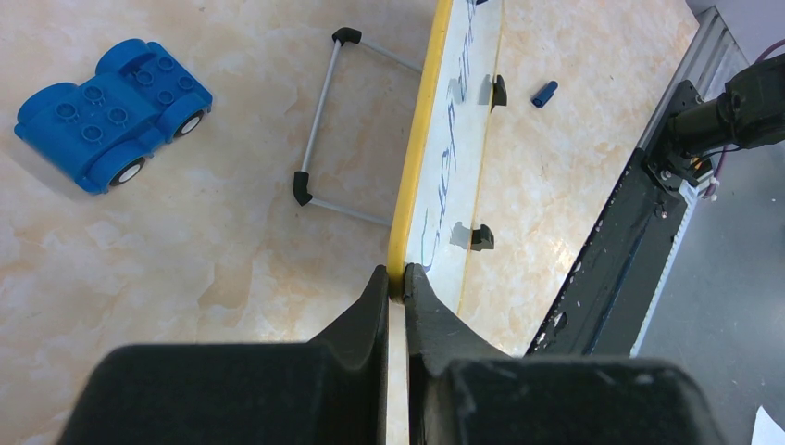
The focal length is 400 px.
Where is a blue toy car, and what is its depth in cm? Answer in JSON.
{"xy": [96, 125], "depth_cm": 21.7}
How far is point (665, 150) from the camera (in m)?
0.533
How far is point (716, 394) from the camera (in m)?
0.511
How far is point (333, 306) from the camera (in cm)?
30.1
